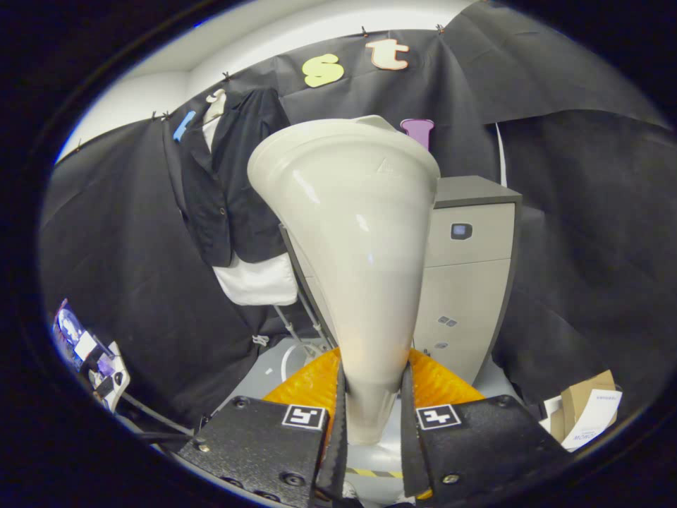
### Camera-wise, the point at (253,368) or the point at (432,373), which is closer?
The point at (432,373)

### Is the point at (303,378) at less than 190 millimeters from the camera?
Yes

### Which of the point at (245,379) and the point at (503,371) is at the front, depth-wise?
The point at (503,371)

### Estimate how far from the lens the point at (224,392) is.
495 millimeters

